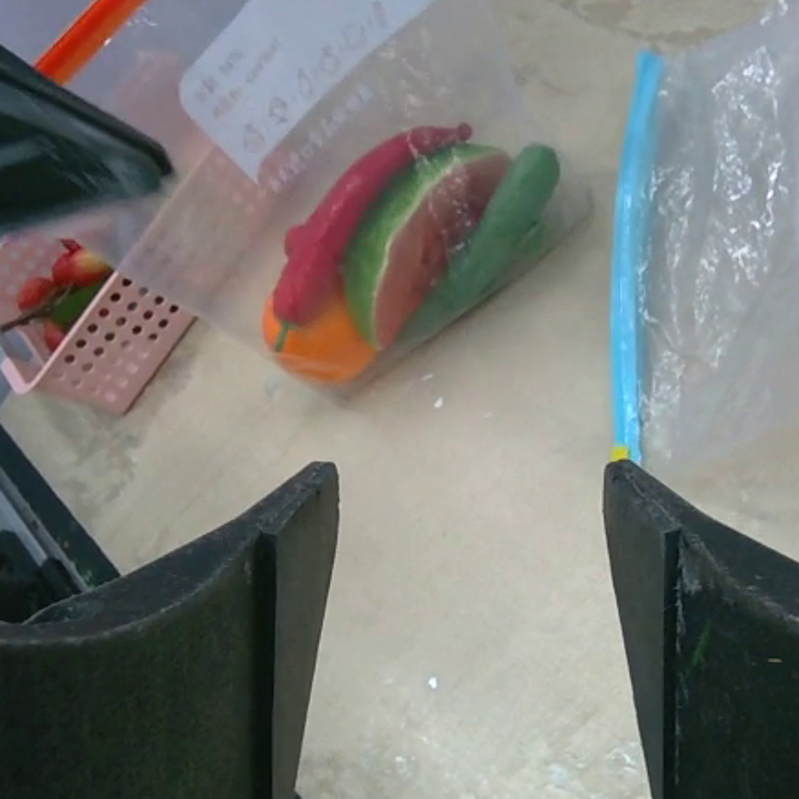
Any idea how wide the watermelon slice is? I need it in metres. 0.051 m.
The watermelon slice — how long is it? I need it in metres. 0.122 m.
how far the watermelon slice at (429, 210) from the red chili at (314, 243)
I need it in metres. 0.066 m.
